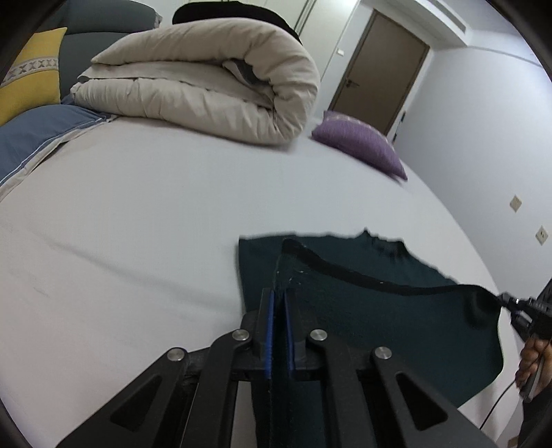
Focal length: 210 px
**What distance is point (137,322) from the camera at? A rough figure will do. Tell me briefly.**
Depth: 16 centimetres.

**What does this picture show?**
A gripper reaches over a dark green garment laid on a white bed, with a rolled beige duvet, cushions and a door beyond, while another gripper is partly visible at the right edge.

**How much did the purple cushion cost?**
I can't tell the purple cushion's price from the photo.

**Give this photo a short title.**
Dark garment on a white bed

